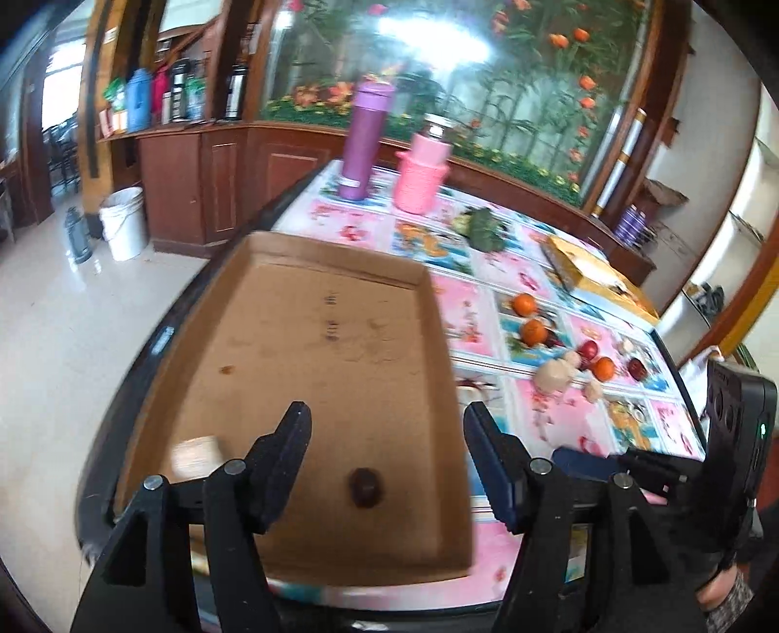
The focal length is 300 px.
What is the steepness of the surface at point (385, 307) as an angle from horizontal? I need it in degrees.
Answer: 2
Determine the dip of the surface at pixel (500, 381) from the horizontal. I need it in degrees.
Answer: 0
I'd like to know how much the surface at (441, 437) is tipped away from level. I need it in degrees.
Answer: 78
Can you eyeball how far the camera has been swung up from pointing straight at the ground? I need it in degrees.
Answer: 49
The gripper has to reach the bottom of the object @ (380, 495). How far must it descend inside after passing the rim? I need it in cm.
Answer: 3.0
